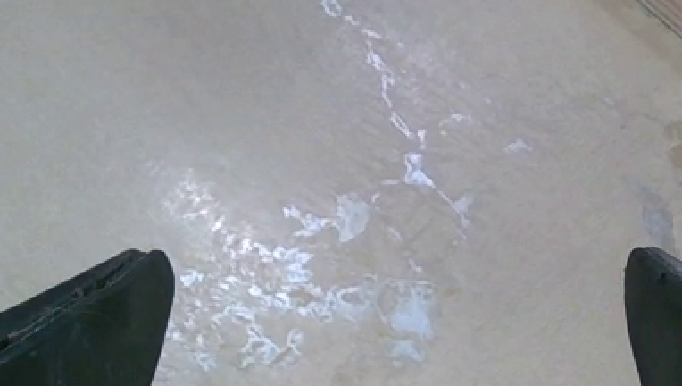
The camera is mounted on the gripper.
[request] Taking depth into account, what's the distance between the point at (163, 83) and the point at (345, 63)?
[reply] Just about 7.9 cm.
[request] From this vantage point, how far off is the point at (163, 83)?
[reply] Roughly 33.7 cm.
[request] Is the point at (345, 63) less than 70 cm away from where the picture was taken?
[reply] Yes.
